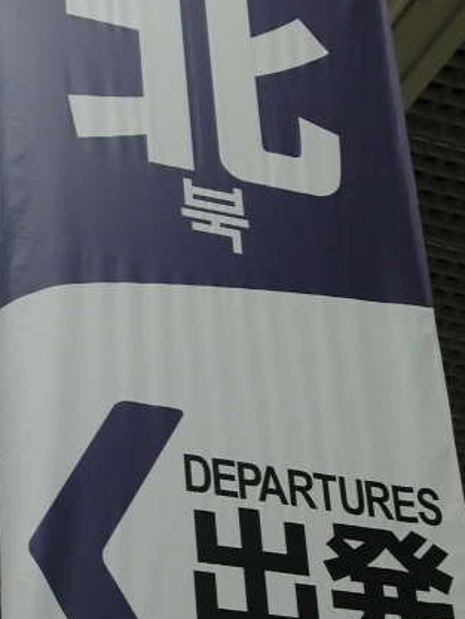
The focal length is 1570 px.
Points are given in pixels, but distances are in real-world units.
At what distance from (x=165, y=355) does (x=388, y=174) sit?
1072 mm

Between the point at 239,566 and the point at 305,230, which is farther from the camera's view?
the point at 305,230

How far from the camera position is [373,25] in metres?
5.01

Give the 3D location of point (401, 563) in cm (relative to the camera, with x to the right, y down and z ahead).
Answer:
(42, 62, 383)

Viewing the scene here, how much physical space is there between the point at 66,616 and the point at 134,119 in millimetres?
1573

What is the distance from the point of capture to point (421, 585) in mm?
3816

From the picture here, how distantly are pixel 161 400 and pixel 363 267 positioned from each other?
84cm

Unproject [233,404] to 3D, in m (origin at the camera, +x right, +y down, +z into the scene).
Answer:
(0.00, 0.24, 3.97)

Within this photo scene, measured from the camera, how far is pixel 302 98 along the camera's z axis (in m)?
4.75

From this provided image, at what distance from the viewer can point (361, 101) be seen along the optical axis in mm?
4812

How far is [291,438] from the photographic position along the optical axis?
156 inches

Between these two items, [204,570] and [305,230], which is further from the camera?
[305,230]

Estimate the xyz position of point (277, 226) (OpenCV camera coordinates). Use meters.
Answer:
(0.13, -0.23, 4.42)

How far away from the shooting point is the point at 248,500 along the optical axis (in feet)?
12.4

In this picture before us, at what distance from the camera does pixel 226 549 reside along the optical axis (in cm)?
368

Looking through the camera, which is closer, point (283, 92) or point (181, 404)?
point (181, 404)

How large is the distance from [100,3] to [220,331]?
3.84ft

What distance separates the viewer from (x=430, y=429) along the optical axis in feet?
13.5

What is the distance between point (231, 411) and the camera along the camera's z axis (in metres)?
3.95

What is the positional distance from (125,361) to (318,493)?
1.94 ft

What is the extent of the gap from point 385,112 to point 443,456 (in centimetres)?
124
